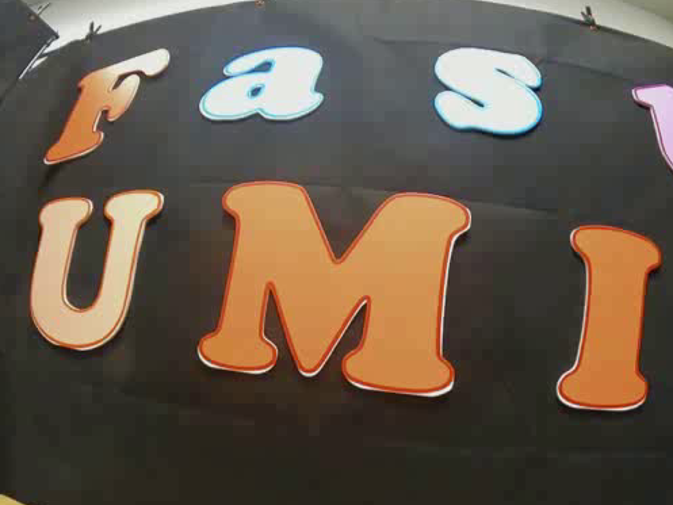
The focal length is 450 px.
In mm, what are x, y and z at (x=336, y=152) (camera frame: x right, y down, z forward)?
(-1, -173, 643)

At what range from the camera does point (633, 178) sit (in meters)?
0.60

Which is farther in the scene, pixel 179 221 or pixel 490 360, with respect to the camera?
pixel 179 221

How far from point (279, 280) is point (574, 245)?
1.375ft

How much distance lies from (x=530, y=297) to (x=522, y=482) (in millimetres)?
293

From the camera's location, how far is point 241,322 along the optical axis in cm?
57.1

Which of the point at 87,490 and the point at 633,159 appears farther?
the point at 633,159

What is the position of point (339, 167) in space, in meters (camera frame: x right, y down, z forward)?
(0.003, -0.144, 0.633)

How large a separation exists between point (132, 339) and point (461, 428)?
49.1 centimetres

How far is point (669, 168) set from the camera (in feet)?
1.97

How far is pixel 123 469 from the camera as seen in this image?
1.756ft

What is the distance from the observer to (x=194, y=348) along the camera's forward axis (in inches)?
22.49

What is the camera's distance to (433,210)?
1.940 ft

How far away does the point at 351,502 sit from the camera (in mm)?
497

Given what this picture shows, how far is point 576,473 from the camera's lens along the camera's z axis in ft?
1.53

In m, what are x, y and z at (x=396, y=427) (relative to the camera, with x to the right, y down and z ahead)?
(0.078, 0.253, 0.517)

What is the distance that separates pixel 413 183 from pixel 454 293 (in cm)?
18.8

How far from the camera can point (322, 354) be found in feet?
1.80

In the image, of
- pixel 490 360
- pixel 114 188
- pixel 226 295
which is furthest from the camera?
pixel 114 188

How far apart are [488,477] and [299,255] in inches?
16.91

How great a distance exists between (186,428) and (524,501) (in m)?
0.50

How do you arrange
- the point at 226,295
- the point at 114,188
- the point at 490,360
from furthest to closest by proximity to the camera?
the point at 114,188 → the point at 226,295 → the point at 490,360
